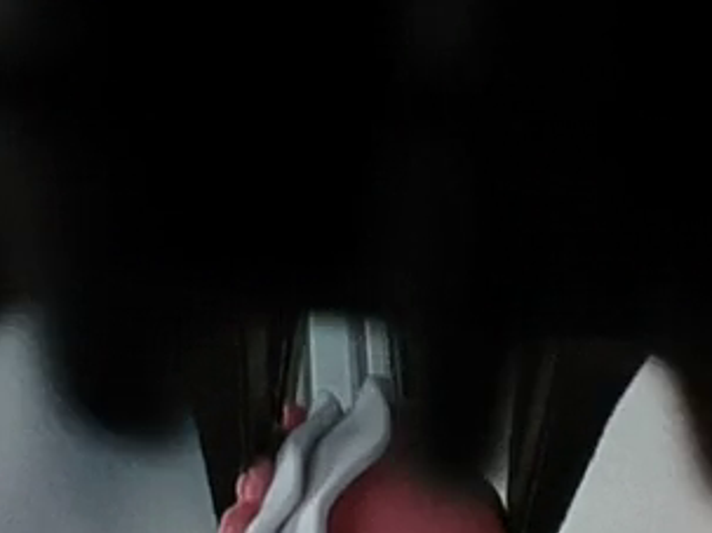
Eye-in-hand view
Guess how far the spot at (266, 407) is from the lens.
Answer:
11.2 cm.
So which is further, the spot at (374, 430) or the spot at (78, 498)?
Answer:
The spot at (78, 498).
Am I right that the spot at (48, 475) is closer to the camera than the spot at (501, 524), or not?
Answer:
Nope.
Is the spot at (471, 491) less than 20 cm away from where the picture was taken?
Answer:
Yep.
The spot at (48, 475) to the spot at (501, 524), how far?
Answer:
39.3 cm.
